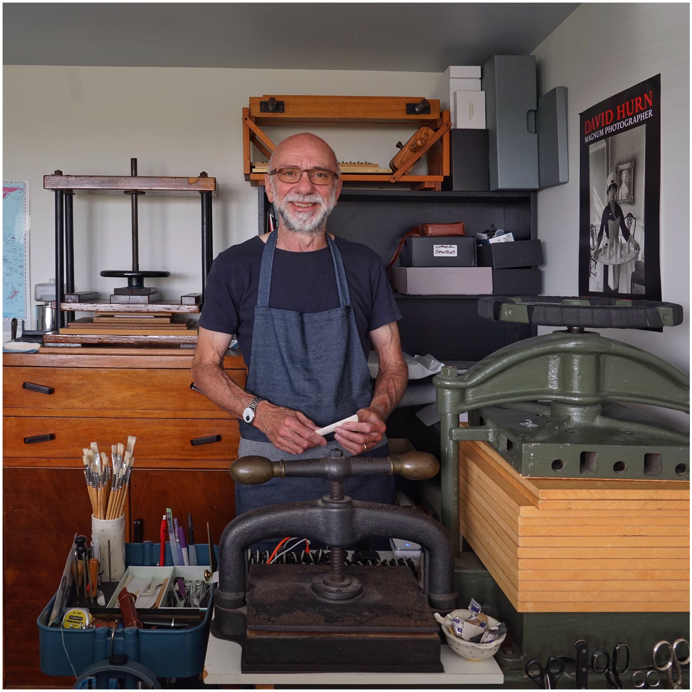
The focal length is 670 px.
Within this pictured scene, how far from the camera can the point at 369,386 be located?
84.7 inches

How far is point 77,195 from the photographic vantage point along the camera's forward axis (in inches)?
138

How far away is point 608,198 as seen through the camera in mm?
2430

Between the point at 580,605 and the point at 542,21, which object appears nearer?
the point at 580,605

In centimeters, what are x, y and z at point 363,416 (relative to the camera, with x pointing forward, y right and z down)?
(166, 4, 17)

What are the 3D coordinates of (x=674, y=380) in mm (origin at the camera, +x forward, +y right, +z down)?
(1315, 649, 69)

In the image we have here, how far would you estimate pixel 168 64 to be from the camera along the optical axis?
340 cm

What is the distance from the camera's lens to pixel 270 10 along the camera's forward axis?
269 centimetres

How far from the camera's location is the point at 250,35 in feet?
9.75

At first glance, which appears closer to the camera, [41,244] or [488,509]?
[488,509]

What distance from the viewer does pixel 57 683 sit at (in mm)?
2689

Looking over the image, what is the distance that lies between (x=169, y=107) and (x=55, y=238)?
0.95 m

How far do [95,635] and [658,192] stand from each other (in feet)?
6.49

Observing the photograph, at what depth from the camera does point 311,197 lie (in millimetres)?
2107

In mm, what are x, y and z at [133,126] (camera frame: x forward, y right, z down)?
(3477, -1107, -1147)

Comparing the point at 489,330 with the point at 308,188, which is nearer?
the point at 308,188

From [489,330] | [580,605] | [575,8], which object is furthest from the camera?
[489,330]

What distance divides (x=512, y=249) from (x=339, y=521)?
2240mm

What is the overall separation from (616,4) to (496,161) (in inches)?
33.4

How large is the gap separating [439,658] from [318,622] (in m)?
0.20

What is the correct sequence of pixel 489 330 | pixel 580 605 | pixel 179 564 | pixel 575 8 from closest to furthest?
pixel 580 605, pixel 179 564, pixel 575 8, pixel 489 330

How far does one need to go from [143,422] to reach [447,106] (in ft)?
6.80

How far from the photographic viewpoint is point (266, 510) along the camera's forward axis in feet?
3.84
